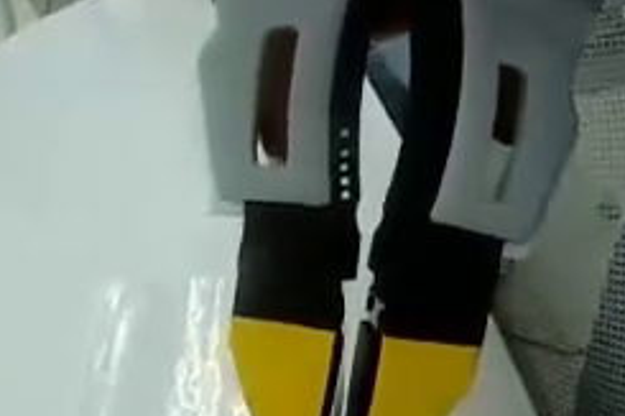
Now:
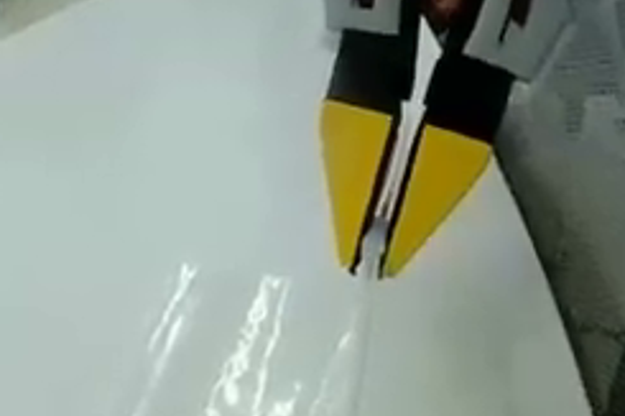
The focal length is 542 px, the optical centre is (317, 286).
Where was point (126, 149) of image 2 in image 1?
[42, 215]
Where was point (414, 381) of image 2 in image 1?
out of view
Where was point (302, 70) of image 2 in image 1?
hidden
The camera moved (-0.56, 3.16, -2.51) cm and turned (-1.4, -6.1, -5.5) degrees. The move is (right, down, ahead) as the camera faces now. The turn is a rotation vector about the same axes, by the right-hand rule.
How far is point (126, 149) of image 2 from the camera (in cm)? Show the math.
Same point in image 1: (42, 215)
Lens distortion: too large to triangulate
Depth by eye ≈ 42.4 cm
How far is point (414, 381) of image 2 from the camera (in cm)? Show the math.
Same point in image 1: out of view, so can't triangulate
Depth by eye ≈ 25.5 cm
